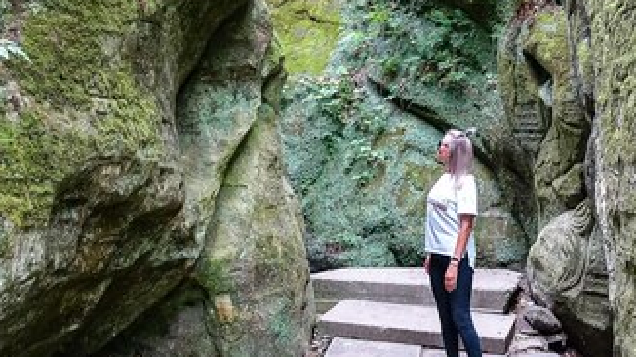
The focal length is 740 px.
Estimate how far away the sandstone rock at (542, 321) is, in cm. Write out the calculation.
Endpoints: (528, 304), (554, 334)
Physical size ~ 39.0 cm
Apparent size = sqrt((554 - 528)**2 + (334 - 304)**2) = 40 px
Depth = focal length * physical size / apparent size = 740 * 39.0 / 40 = 721.5 cm
